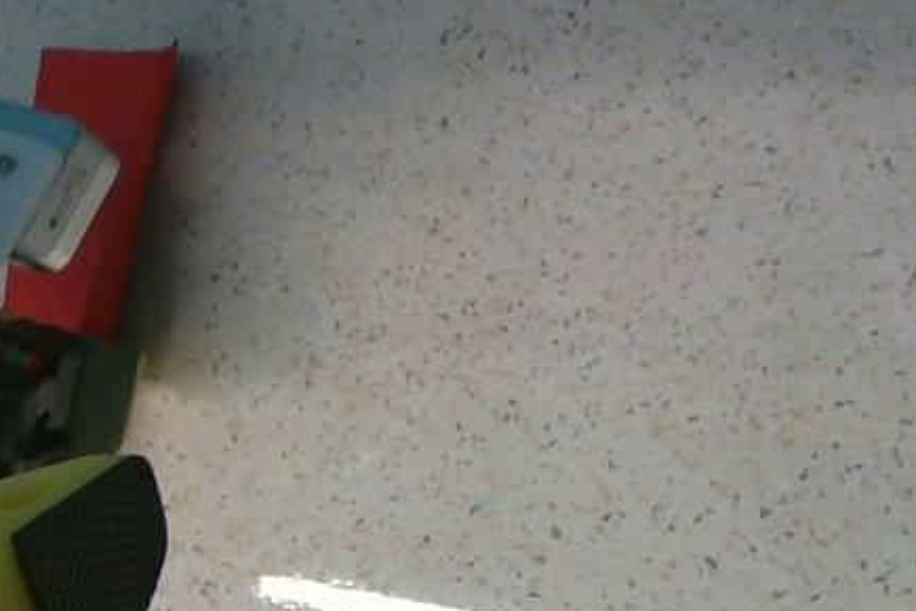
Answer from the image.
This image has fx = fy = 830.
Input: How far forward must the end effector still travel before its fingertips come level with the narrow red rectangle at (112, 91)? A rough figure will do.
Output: About 24 cm, forward only.
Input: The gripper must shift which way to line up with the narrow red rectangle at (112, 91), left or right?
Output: Hmm, left.
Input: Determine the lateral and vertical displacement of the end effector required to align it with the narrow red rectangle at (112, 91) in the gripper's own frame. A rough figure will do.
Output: Go 18 cm left and 4 cm down.
